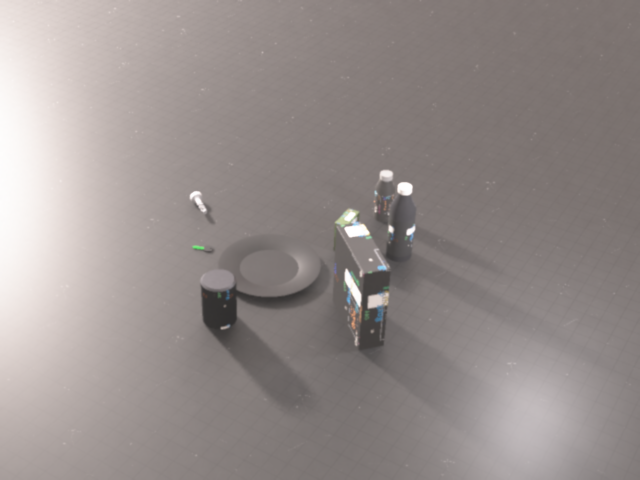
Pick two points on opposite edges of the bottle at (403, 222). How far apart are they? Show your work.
Physical size ≈ 5.9 cm
Opposite edges: (388, 221), (414, 223)
Size in the image = √((414 - 388)² + (223 - 221)²) = 26 px
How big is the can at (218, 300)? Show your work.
Physical size ≈ 12.5 cm
Opposite edges: (217, 269), (220, 328)
Size in the image = √((220 - 217)² + (328 - 269)²) = 59 px
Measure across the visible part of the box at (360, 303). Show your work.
Physical size ≈ 25.4 cm
Opposite edges: (358, 349), (364, 226)
Size in the image = √((364 - 358)² + (349 - 226)²) = 123 px
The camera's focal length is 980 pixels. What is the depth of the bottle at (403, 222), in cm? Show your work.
Distance = focal length · physical size / size in the image = 980 · 5.9 / 26 = 222.4 cm
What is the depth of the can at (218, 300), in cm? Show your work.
Distance = focal length · physical size / size in the image = 980 · 12.5 / 59 = 207.6 cm
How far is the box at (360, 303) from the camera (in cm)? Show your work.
Distance = focal length · physical size / size in the image = 980 · 25.4 / 123 = 202.4 cm
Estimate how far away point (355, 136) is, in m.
2.742
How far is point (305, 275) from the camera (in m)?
2.206
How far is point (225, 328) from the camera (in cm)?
206.2
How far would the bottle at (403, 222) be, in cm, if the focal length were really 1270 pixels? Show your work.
Distance = focal length · physical size / size in the image = 1270 · 5.9 / 26 = 288.2 cm
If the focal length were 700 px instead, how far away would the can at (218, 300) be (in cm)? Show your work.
Distance = focal length · physical size / size in the image = 700 · 12.5 / 59 = 148.3 cm
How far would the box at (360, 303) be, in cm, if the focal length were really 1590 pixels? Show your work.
Distance = focal length · physical size / size in the image = 1590 · 25.4 / 123 = 328.3 cm
